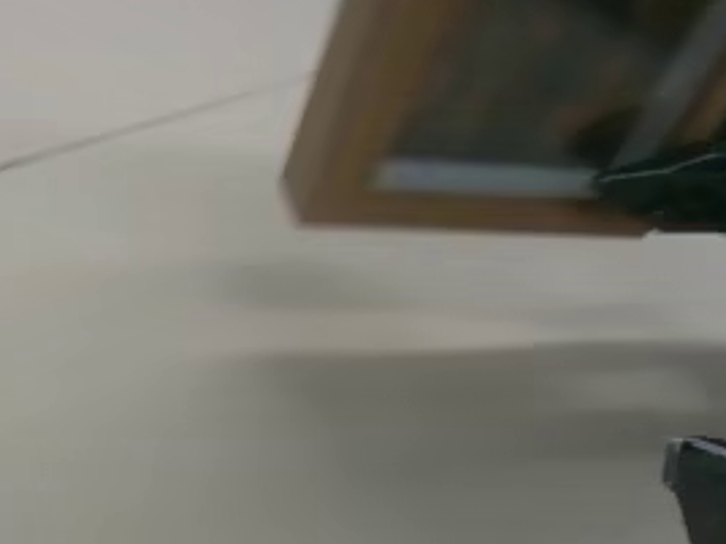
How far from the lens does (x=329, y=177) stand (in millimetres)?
310

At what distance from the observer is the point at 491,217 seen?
0.34 metres

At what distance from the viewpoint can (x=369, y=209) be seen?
32.2 cm

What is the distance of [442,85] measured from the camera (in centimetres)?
30.1

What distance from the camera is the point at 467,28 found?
29.0 cm

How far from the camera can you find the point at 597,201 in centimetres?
34.8
